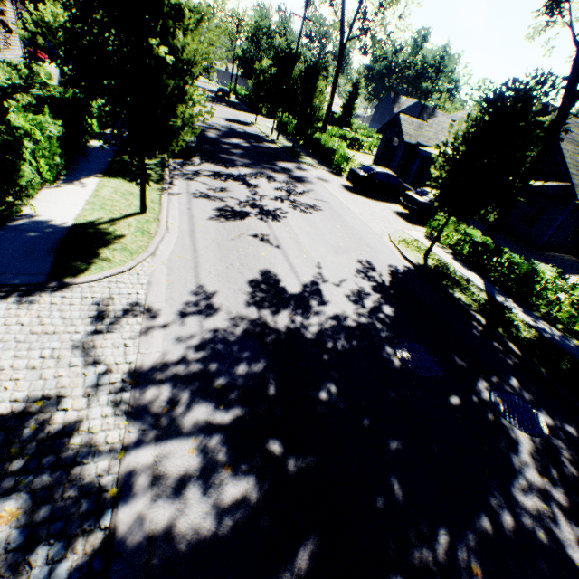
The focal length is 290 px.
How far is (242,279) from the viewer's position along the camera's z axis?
7.30 meters

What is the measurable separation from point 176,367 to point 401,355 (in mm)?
4695

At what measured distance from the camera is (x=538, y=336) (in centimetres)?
886

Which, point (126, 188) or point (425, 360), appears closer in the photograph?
point (425, 360)

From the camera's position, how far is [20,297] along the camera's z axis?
197 inches

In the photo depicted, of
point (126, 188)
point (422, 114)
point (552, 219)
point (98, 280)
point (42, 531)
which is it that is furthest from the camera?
point (422, 114)

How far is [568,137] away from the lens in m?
18.4

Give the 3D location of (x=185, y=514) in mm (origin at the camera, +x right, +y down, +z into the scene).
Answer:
(-1162, 2501, 3221)

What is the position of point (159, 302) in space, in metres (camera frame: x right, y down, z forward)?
(-2.61, 0.26, 5.82)

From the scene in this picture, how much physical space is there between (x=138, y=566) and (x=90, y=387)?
2256 millimetres

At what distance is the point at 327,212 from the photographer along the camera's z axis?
1377 centimetres

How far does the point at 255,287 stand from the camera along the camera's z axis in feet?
23.5

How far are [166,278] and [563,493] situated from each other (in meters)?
8.27

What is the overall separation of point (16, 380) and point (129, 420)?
1.60 metres

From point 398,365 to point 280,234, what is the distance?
5.95m

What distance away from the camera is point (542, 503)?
4.48 metres

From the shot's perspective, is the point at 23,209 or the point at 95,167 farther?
the point at 95,167

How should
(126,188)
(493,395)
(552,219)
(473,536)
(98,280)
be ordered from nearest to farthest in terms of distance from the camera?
(473,536) → (98,280) → (493,395) → (126,188) → (552,219)

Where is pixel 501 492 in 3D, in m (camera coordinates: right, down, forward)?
(3.26, 3.12, 4.45)

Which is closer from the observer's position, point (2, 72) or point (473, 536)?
point (473, 536)

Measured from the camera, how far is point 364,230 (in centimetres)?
1299

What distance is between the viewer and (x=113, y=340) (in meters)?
4.79

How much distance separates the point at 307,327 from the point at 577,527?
5.19m
